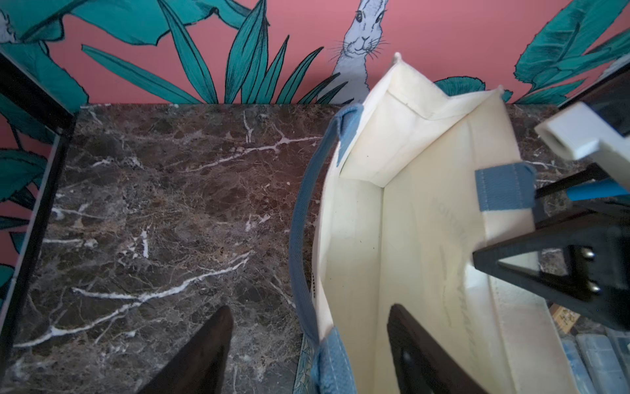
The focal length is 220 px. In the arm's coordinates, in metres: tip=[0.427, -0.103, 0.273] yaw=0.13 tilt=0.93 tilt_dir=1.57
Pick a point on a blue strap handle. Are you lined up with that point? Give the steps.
Blue strap handle: pixel (344, 122)
Going straight down, the gripper lands at: (281, 307)
Offset right in the image ≈ 0.034 m
Offset up in the image ≈ 0.128 m
Image right, in the arm's axes = (cos(yaw), sin(yaw)) = (cos(0.13), sin(0.13)) = (0.992, 0.130)
Image up, in the arm's axes = (-sin(yaw), cos(yaw)) = (-0.130, 0.992)
Move = offset right × image right + offset up × image up = 0.034 × (0.992, 0.130) + 0.128 × (-0.130, 0.992) = (0.017, 0.131) m
New position = tip + move = (0.427, -0.103) + (0.017, 0.131) = (0.444, 0.028) m
Distance to move = √(0.017² + 0.131²) = 0.132 m
Lined up (within 0.02 m)? 0.132 ≥ 0.02, so no
